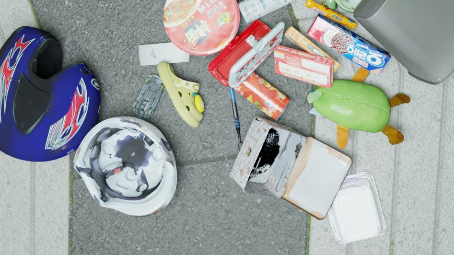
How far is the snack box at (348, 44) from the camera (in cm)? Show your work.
Edge pixels: (312, 23), (385, 65)
Actual size ≈ 20.9 cm
Apparent size = √((385 - 312)² + (65 - 23)²) = 84 px
Focal length ≈ 440 px
Depth = focal length × actual size / apparent size = 440 × 20.9 / 84 = 109.5 cm
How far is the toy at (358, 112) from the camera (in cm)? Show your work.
Edge pixels: (307, 100), (410, 100)
Actual size ≈ 25.4 cm
Apparent size = 410 - 307 = 103 px
Depth = focal length × actual size / apparent size = 440 × 25.4 / 103 = 108.5 cm
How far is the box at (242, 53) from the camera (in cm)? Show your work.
Edge pixels: (283, 22), (222, 84)
Actual size ≈ 21.1 cm
Apparent size = √((283 - 222)² + (84 - 22)²) = 87 px
Depth = focal length × actual size / apparent size = 440 × 21.1 / 87 = 106.7 cm
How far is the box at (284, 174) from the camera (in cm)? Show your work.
Edge pixels: (240, 148), (339, 190)
Actual size ≈ 26.8 cm
Apparent size = √((339 - 240)² + (190 - 148)²) = 108 px
Depth = focal length × actual size / apparent size = 440 × 26.8 / 108 = 109.2 cm
